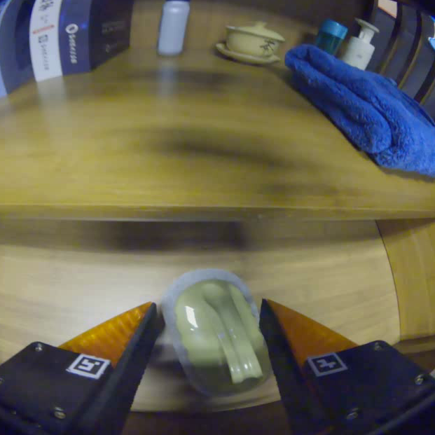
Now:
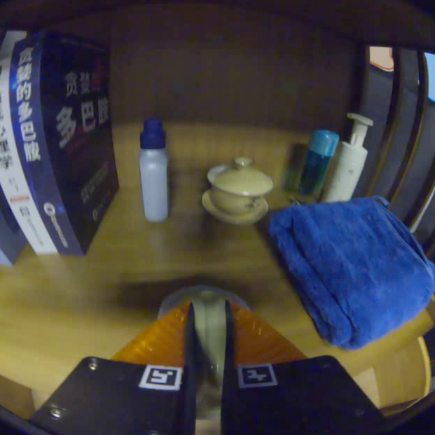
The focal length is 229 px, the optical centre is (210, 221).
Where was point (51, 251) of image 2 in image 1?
[54, 74]
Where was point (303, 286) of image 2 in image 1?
[324, 96]
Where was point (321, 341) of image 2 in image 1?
[350, 145]
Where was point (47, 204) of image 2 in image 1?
[70, 25]
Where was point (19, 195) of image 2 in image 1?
[45, 26]
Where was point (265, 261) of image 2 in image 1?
[280, 88]
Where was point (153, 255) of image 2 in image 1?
[163, 71]
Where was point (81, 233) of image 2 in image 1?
[94, 54]
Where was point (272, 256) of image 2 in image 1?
[287, 87]
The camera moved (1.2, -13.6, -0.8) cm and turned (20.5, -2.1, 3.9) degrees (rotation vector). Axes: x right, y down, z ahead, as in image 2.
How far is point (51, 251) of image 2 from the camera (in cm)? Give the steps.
Match in image 1: (54, 74)
Lens distortion: too large to triangulate
Estimated depth ≈ 21.0 cm
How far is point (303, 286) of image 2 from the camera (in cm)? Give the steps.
Match in image 1: (324, 96)
Lens distortion: too large to triangulate
Estimated depth ≈ 18.8 cm
